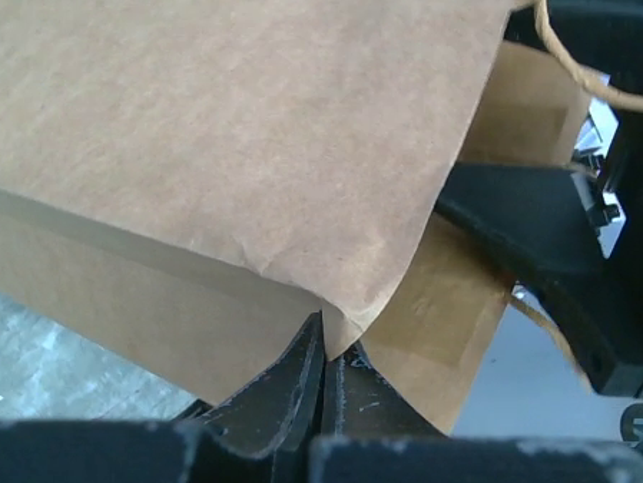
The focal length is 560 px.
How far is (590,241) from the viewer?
20.4 centimetres

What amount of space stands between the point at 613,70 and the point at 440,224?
0.105m

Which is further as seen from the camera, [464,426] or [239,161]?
[464,426]

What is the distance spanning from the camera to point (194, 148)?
14.3cm

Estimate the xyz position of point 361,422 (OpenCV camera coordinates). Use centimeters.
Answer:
(0.6, 2.6, 7.9)

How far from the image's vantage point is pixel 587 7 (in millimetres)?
144

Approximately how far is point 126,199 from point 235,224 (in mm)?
31

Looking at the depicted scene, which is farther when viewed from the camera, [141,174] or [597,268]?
[597,268]

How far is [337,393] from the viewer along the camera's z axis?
0.299 feet

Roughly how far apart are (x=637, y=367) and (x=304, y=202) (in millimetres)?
119

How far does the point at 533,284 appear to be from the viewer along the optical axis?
0.199m

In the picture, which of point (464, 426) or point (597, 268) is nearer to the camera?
point (597, 268)

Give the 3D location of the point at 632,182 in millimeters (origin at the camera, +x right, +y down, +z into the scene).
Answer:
(109, -21, 191)

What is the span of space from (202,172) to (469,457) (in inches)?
4.59

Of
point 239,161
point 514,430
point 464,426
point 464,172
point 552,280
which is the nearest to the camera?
point 239,161

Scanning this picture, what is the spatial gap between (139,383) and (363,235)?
319 millimetres

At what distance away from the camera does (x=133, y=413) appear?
388 mm

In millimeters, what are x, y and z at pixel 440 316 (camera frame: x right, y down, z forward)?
(48, 30, 223)

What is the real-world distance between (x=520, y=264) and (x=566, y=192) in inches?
1.79

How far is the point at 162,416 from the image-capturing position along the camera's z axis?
0.398 metres

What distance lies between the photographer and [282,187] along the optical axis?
5.16 inches

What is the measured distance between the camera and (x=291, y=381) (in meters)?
0.096

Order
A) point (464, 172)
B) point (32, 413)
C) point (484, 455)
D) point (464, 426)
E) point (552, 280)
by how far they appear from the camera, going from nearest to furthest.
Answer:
point (484, 455) → point (552, 280) → point (464, 172) → point (32, 413) → point (464, 426)
